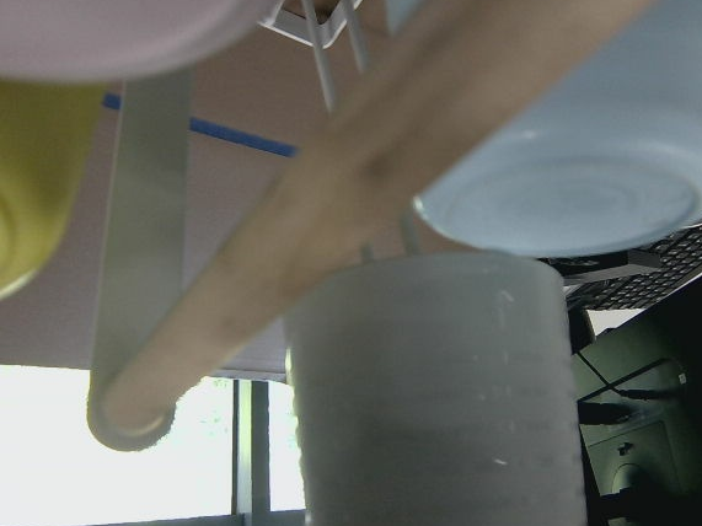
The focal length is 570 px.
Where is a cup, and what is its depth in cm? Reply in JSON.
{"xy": [430, 360], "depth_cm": 10.3}
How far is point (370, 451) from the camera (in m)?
0.10
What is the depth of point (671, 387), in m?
0.49
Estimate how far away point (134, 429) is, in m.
0.12
